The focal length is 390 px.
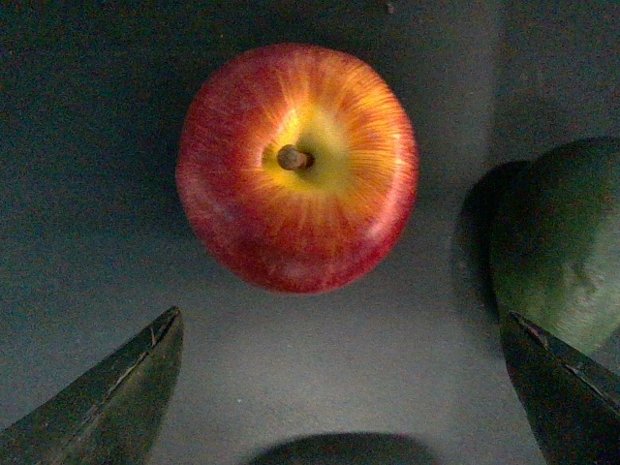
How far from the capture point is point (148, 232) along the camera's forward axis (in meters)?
0.16

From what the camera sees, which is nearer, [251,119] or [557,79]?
[251,119]

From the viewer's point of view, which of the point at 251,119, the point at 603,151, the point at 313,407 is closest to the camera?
the point at 251,119

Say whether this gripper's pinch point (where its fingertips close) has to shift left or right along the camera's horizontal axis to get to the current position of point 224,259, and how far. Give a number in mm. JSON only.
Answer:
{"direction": "left", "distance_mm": 33}

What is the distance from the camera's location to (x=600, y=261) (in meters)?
0.13

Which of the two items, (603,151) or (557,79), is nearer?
(603,151)

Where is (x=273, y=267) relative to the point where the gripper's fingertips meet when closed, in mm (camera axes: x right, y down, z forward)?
(-18, -14, 6)

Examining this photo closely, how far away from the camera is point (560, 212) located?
0.14 metres

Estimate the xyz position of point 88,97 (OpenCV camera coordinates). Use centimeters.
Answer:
(-9.2, -5.8, 15.8)

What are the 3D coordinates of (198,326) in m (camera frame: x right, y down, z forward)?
(-0.049, 0.039, 0.169)

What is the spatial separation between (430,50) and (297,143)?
111 millimetres

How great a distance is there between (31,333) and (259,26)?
16.2 cm

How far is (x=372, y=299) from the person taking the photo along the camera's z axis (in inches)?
7.02

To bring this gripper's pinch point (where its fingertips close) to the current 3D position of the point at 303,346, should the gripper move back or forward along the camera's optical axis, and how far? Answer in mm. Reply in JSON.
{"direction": "forward", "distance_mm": 76}

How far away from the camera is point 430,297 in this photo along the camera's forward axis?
7.13 inches

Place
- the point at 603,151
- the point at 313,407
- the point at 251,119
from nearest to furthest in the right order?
1. the point at 251,119
2. the point at 603,151
3. the point at 313,407

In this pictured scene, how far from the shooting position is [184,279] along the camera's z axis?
166 millimetres

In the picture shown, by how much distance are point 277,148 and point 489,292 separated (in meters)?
0.13

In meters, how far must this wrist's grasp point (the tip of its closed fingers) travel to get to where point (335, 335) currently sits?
0.08

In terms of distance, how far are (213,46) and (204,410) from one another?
15.9 cm

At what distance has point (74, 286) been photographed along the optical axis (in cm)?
16.0

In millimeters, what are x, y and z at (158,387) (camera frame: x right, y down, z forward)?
(-34, 34, 85)

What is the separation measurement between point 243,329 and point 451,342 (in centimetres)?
9.9

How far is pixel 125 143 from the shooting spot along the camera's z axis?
161mm

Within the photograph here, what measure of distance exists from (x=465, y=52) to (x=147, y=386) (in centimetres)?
18.9

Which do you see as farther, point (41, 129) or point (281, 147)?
point (41, 129)

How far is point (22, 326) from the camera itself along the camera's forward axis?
0.16 m
